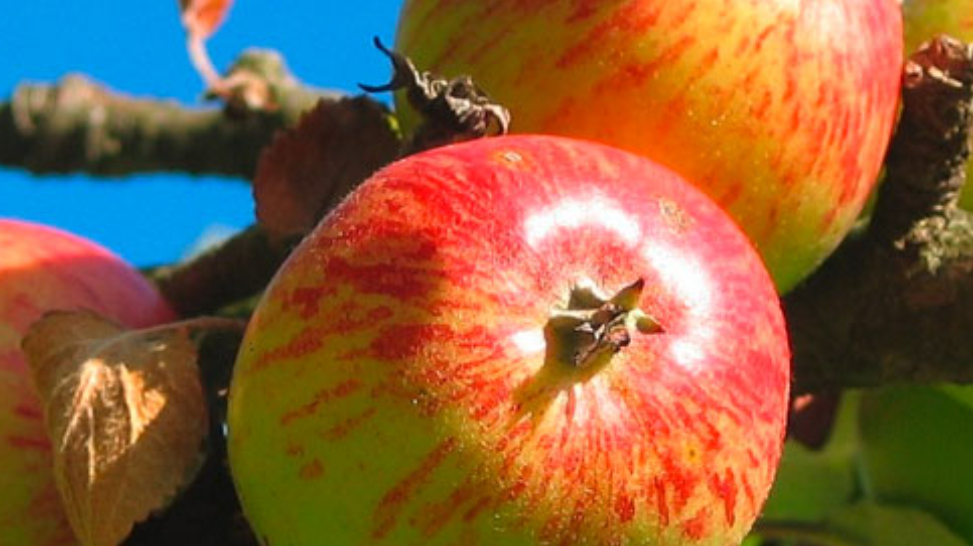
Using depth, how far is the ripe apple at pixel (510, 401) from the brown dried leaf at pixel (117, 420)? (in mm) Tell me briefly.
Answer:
About 51 mm, straight-line.
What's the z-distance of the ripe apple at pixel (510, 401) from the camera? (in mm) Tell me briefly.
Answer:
I'd say 351 mm.
